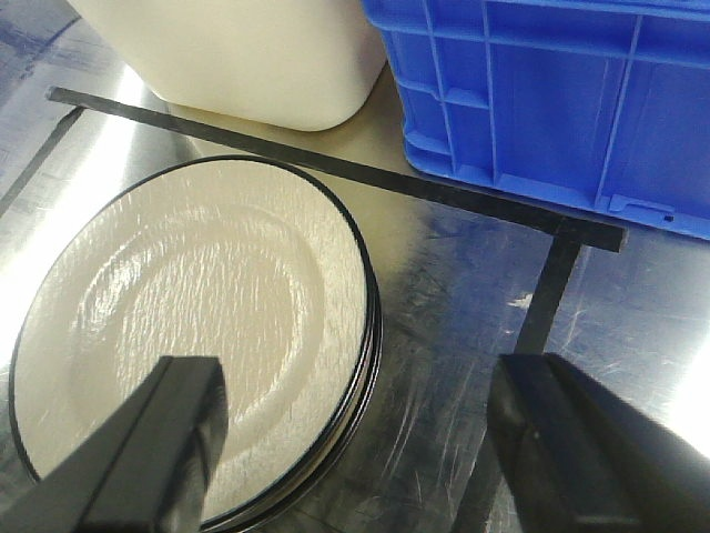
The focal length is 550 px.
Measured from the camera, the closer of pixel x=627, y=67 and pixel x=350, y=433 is pixel x=627, y=67.
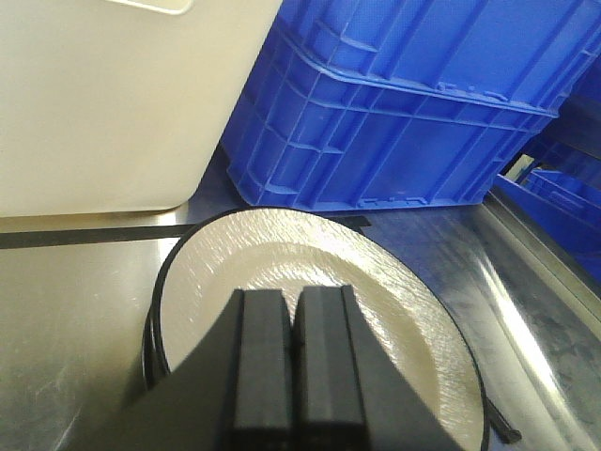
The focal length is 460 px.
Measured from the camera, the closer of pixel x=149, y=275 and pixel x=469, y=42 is pixel x=149, y=275.
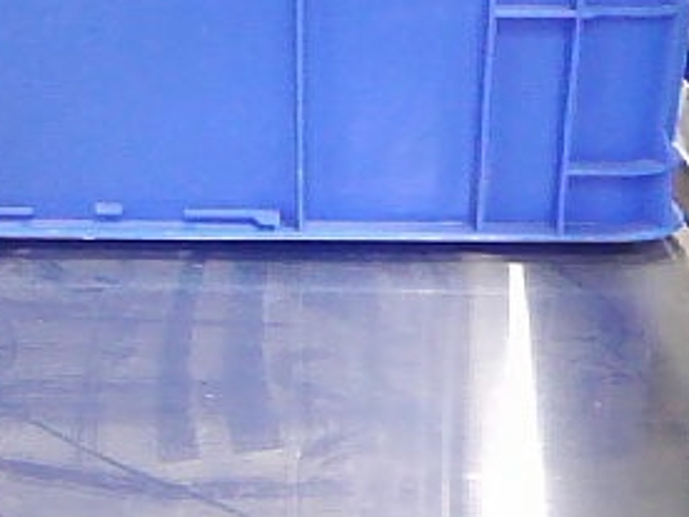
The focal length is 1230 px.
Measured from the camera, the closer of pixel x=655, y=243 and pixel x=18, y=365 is pixel x=18, y=365.
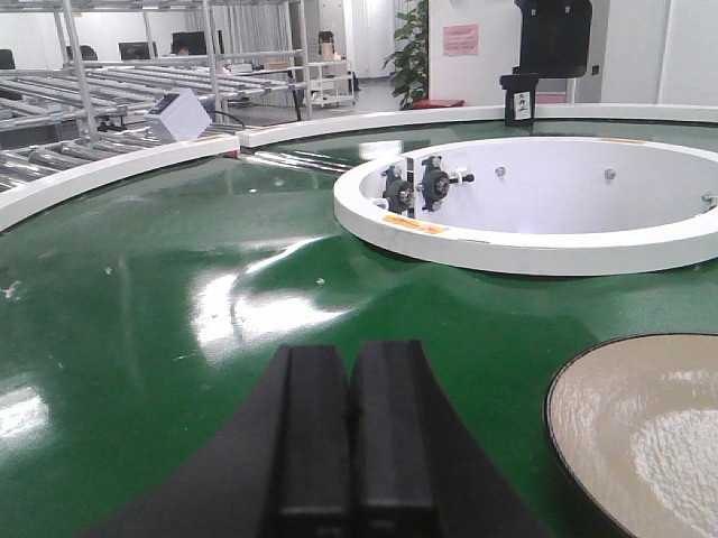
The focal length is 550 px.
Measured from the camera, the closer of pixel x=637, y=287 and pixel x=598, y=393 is pixel x=598, y=393.
